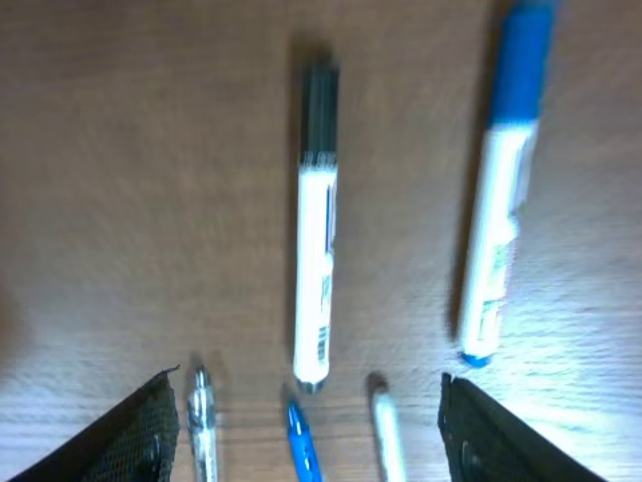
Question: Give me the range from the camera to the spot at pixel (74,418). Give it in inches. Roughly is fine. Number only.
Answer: 9

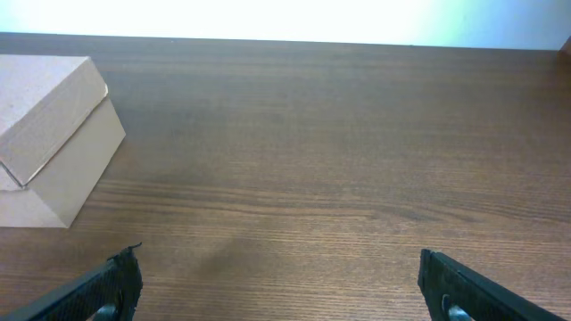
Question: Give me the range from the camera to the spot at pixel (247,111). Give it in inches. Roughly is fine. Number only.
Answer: 16

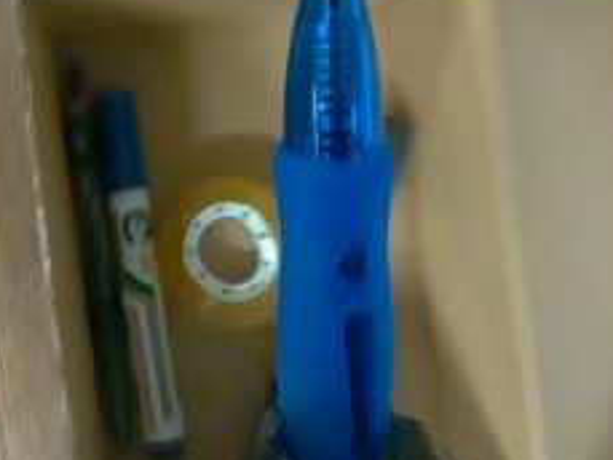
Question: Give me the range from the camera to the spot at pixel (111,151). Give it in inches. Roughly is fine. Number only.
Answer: 13

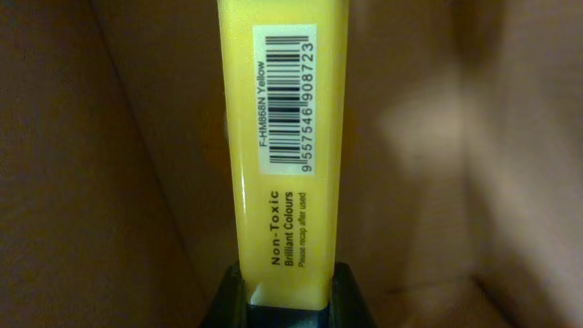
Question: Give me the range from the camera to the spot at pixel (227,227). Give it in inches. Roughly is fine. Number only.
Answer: 6

